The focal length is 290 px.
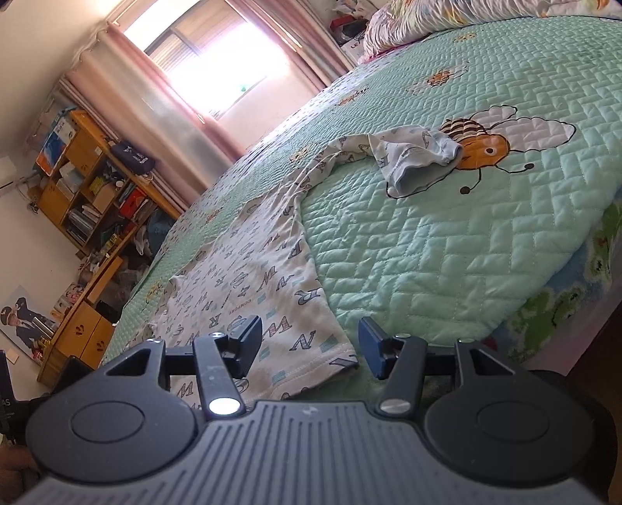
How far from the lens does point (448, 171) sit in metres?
0.222

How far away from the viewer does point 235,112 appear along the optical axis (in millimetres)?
2311

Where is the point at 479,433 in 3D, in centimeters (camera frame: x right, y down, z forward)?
(3.5, 3.7, 4.4)

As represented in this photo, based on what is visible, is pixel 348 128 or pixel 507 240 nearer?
pixel 507 240

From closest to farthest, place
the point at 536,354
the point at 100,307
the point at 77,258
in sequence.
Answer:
the point at 536,354
the point at 100,307
the point at 77,258

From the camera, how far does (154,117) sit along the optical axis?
2072 mm

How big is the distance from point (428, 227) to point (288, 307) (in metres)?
0.131

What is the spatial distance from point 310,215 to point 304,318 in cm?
16.9

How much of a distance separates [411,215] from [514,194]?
0.088 m

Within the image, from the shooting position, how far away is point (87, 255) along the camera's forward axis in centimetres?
213.4

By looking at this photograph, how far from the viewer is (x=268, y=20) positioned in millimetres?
1886

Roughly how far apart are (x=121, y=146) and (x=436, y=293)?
2.642 metres

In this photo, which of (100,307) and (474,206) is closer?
(474,206)

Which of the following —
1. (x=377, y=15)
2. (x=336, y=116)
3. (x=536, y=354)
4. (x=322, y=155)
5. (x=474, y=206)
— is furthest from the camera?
(x=377, y=15)

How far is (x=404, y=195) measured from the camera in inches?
9.73

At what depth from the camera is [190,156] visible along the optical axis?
7.403ft

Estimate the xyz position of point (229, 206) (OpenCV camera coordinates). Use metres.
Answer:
(-0.233, -0.134, 0.800)

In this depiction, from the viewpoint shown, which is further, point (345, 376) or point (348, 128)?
point (348, 128)

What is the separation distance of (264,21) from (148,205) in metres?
1.883

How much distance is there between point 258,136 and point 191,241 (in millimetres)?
1872

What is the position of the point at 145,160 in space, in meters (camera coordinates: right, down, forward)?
(-1.417, -0.796, 2.101)

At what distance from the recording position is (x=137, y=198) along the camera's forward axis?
206.0 cm

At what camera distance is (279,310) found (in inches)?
9.94
